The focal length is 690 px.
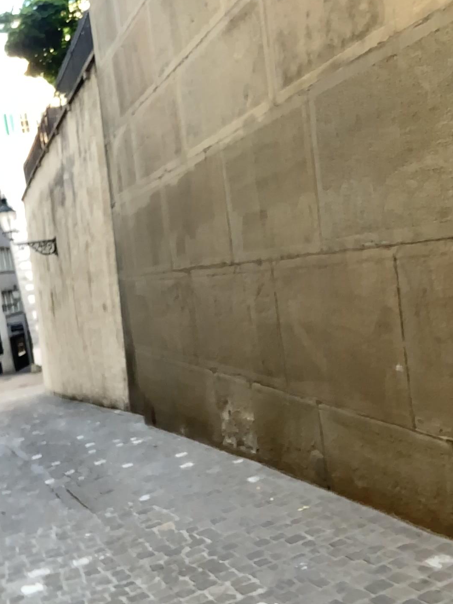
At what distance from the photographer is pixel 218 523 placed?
4.02m

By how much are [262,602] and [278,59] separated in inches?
116

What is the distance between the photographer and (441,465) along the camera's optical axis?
3202 mm

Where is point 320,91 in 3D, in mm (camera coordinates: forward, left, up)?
(3699, -496, 1115)

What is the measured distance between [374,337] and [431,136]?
3.59 feet

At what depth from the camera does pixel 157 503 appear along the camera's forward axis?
4640 millimetres

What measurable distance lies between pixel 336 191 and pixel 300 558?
188 centimetres

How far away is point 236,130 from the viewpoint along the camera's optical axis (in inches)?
188

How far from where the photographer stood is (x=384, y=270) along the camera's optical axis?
3406 millimetres

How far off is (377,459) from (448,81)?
1.95 m

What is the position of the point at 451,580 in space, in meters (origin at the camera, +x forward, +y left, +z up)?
(2.75, -0.90, -1.11)

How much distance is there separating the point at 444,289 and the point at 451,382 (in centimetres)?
41

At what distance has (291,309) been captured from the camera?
4.41m

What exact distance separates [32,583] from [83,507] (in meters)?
1.36

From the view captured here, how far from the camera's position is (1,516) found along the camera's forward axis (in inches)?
191

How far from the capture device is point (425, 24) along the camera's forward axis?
2.88 m

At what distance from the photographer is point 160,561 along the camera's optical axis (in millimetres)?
3567

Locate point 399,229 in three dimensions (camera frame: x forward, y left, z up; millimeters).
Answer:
(3233, -805, 337)
